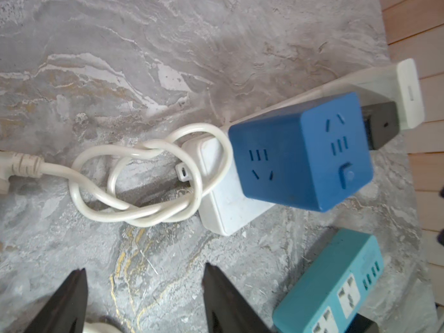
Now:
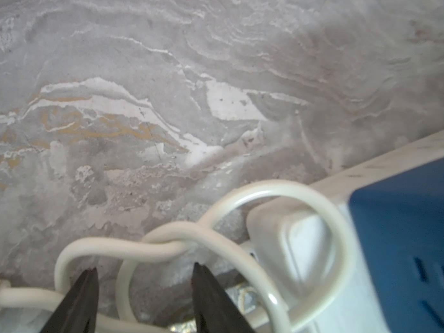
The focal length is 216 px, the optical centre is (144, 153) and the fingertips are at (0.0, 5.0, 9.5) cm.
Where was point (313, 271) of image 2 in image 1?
[214, 167]
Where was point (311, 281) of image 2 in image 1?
[213, 172]
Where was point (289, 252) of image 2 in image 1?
[201, 157]
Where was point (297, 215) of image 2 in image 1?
[205, 139]
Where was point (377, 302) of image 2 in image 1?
[238, 180]
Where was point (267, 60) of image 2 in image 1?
[192, 54]
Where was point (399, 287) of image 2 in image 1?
[245, 167]
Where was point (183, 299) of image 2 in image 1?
[146, 196]
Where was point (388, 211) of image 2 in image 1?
[241, 131]
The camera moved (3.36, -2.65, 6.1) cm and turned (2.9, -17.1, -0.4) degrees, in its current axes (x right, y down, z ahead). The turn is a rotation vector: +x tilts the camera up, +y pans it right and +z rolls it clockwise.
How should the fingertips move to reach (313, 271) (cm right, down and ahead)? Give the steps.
Match in image 1: (214, 167)
Lens distortion: small
Without the rotation = (214, 167) rotated by (-2.9, 17.1, 0.4) degrees = (296, 182)
Parallax in y = 182 - 271 = -89 px
Pixels from centre = 182 - 153 = 29 px
Depth = (focal length · move down - pixels from centre · move ahead) / parallax = (216 · (-2.65) - 29 · 6.1) / (-89) = (-572.4 - 176.9) / (-89) = -749.3 / (-89) = 8.4 cm
Right of the camera ≈ 6.6 cm
Down from the camera ≈ 4.3 cm
From the fingertips = (right, down, depth) - fingertips = (6.6, 4.3, 8.4) - (0.0, 5.0, 9.5) = (6.6, -0.7, -1.1) cm
Between the fingers? no
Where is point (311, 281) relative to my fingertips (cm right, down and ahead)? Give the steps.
Match in image 1: (213, 172)
Lens distortion: small
Without the rotation = (213, 172) rotated by (-2.9, 17.1, 0.4) degrees = (295, 188)
Parallax in y = 188 - 281 = -93 px
Pixels from centre = 188 - 153 = 35 px
Depth = (focal length · move down - pixels from centre · move ahead) / parallax = (216 · (-2.65) - 35 · 6.1) / (-93) = (-572.4 - 213.5) / (-93) = -785.9 / (-93) = 8.5 cm
Right of the camera ≈ 6.5 cm
Down from the camera ≈ 4.7 cm
From the fingertips = (right, down, depth) - fingertips = (6.5, 4.7, 8.5) - (0.0, 5.0, 9.5) = (6.5, -0.3, -1.0) cm
Between the fingers? no
